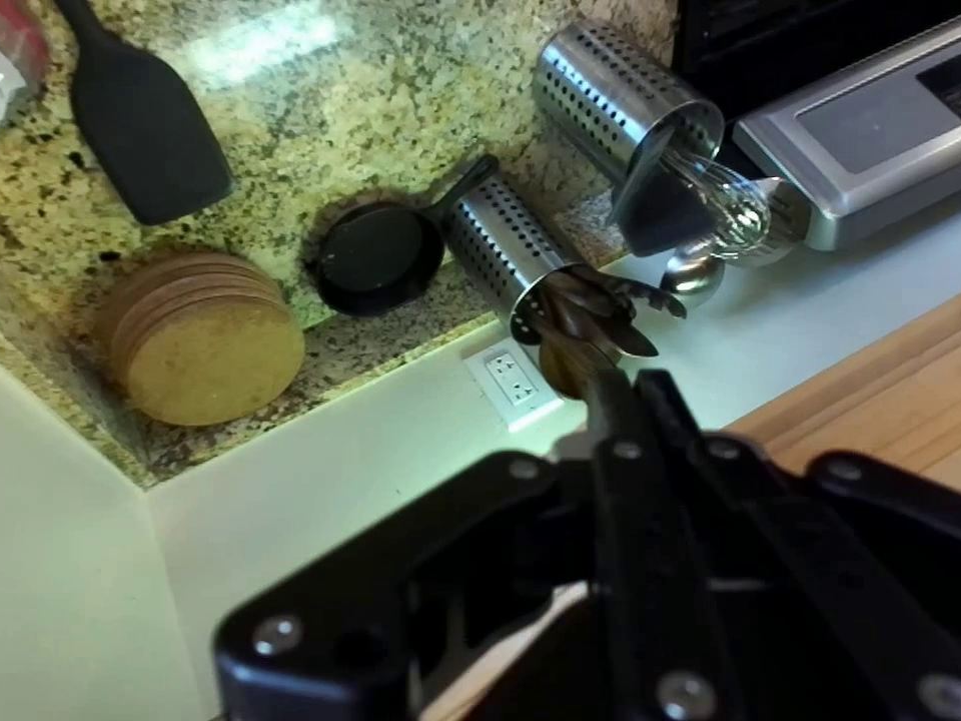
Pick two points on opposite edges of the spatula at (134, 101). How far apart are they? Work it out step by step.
True span ≈ 9.1 cm
Edge pixels: (82, 134), (178, 75)
Span in pixels = √((178 − 82)² + (134 − 75)²) = 113 px
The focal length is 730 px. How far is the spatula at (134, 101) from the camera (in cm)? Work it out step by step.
Depth = focal length × true span / span in pixels = 730 × 9.1 / 113 = 58.8 cm
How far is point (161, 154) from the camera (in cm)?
63.6
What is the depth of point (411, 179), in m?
0.816
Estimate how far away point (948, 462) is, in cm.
43.6
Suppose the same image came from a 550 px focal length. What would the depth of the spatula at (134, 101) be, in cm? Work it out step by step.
Depth = focal length × true span / span in pixels = 550 × 9.1 / 113 = 44.3 cm
